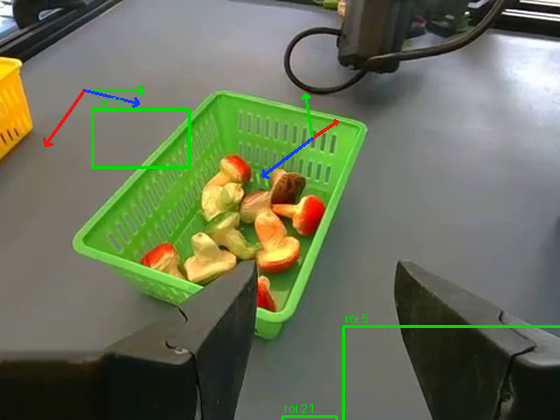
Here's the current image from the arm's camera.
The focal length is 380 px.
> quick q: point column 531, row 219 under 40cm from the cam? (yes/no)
yes
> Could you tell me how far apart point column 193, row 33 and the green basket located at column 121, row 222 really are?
34.9cm
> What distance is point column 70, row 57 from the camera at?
42.9cm
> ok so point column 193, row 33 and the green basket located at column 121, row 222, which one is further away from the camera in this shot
point column 193, row 33
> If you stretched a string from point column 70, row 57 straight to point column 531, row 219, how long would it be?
48.1cm
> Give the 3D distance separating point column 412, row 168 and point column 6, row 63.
33.2cm
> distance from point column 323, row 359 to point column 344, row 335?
1.9cm
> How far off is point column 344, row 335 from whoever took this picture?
21.0cm
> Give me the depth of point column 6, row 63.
30.3cm
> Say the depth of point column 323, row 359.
20.1cm
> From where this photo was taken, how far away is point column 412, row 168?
30.3cm
